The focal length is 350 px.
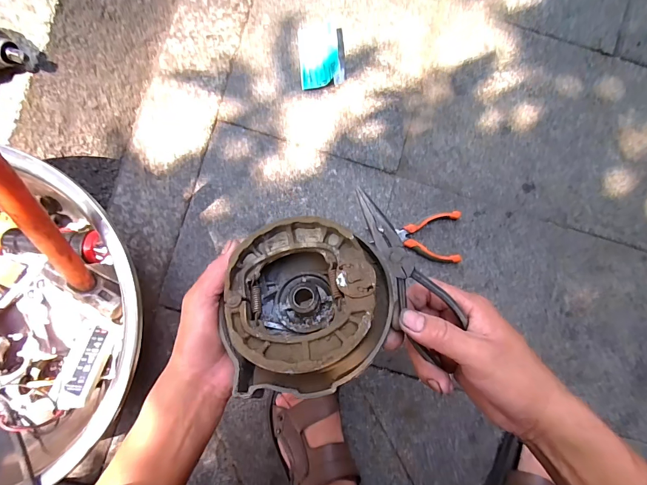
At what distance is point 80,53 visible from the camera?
0.531 metres

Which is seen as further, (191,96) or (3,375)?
(191,96)

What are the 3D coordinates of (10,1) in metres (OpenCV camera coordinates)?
(-0.471, -0.363, 0.522)

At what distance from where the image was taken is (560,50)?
22.55 inches

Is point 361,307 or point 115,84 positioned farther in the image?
point 115,84

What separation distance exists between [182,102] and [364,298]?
17.94 inches

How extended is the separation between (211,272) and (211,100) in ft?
1.188

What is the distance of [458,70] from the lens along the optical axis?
56.7 cm

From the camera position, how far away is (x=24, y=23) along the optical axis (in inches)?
20.57

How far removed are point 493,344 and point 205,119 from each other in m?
0.504

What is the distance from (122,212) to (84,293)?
13.1cm

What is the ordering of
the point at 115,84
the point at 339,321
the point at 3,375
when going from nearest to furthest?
1. the point at 339,321
2. the point at 3,375
3. the point at 115,84

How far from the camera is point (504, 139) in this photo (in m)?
0.569

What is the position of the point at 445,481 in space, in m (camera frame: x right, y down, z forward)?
(0.184, 0.361, 0.525)

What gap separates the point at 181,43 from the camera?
0.549m

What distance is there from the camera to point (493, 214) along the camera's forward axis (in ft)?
1.862

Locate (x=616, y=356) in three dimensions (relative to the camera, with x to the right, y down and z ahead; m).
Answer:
(0.476, 0.186, 0.564)

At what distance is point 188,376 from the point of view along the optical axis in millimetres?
279

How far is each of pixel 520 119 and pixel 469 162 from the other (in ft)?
0.366

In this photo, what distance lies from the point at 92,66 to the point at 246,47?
0.236 metres

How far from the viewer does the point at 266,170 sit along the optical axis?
54.7cm

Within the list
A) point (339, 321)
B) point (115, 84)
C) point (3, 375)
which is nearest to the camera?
point (339, 321)

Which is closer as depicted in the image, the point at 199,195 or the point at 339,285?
the point at 339,285
